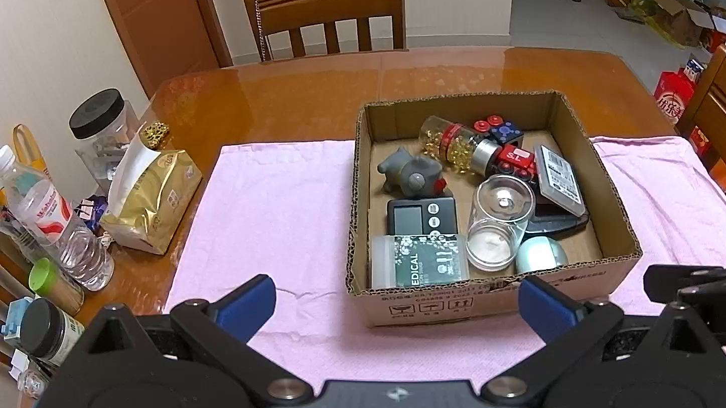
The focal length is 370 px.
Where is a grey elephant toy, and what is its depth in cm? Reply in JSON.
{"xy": [419, 175], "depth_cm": 36.1}
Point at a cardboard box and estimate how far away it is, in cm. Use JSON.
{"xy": [397, 128], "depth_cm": 45.5}
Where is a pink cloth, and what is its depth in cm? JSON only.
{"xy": [271, 213], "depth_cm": 42.0}
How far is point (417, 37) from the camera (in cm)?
210.2
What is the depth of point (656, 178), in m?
0.406
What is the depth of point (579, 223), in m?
0.347
